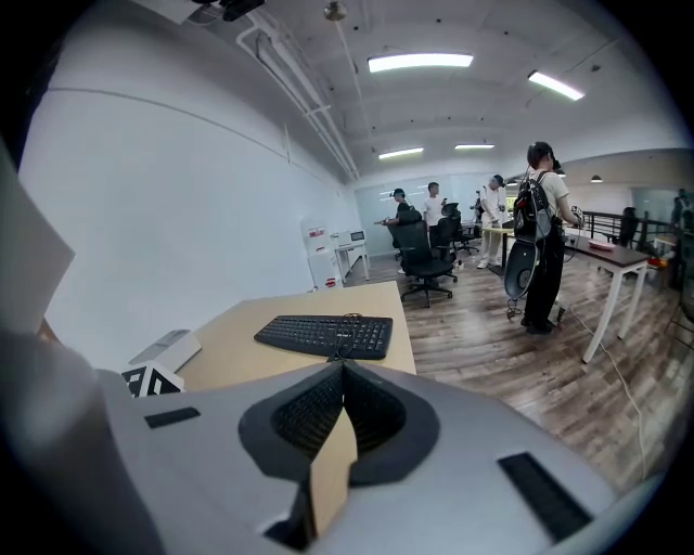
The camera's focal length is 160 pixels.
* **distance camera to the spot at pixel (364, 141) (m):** 3.8
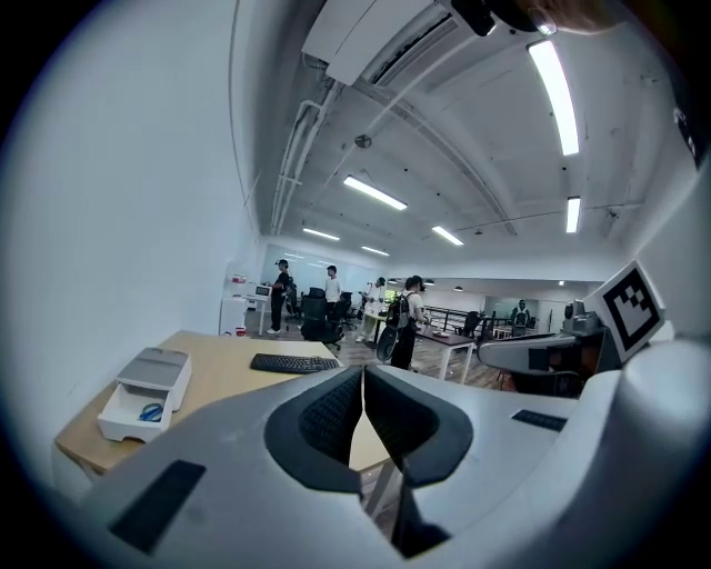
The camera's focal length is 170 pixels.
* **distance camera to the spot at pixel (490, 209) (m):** 3.1
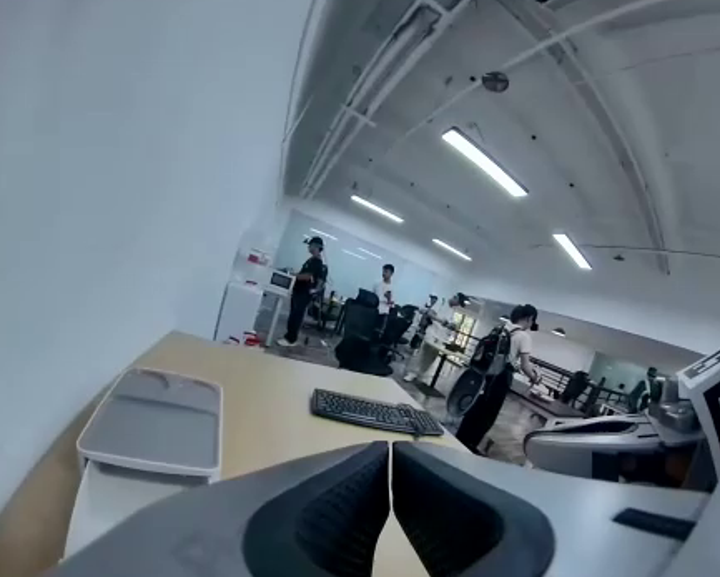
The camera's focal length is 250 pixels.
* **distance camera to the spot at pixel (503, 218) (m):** 4.7
